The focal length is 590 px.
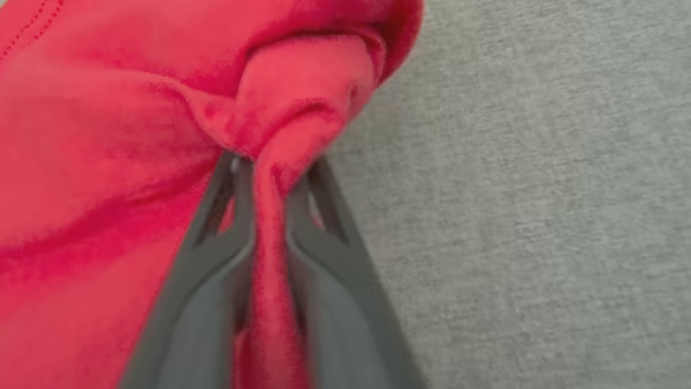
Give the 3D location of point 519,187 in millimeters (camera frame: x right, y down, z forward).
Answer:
(46, -2, 166)

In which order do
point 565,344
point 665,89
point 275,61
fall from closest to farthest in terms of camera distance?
1. point 275,61
2. point 565,344
3. point 665,89

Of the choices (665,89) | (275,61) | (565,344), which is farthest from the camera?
(665,89)

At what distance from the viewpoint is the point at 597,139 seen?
168 millimetres

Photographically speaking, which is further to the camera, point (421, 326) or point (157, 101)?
point (421, 326)

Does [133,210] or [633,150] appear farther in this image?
[633,150]

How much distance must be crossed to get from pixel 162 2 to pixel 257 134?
0.139ft

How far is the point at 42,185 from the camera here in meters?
0.12

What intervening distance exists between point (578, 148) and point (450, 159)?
3.3 cm

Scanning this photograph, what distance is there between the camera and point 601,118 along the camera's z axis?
0.17m

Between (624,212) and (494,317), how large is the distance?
1.65 inches

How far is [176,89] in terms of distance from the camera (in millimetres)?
108

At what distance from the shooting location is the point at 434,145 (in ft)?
0.58

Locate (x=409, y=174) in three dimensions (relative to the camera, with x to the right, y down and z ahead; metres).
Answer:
(0.018, -0.006, 0.174)

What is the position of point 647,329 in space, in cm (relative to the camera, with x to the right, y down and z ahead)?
(6.7, 2.9, 14.8)

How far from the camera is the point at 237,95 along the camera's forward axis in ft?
0.35

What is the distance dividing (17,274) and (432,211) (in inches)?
4.17

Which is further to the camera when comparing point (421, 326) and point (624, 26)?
point (624, 26)

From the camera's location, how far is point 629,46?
178mm

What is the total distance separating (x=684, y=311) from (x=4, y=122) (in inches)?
6.32

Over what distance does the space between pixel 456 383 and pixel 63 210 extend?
9.9 cm

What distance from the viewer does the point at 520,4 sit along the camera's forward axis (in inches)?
7.56

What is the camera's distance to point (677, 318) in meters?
0.15
